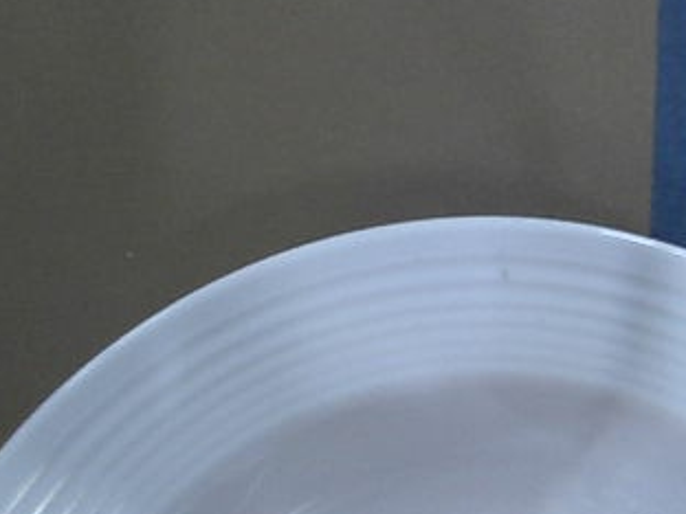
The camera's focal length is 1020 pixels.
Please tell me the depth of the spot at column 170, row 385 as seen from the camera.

18.7 cm

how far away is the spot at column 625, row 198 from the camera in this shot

21.8 cm

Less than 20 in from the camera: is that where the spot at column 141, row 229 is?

yes

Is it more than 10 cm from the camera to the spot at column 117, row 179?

yes

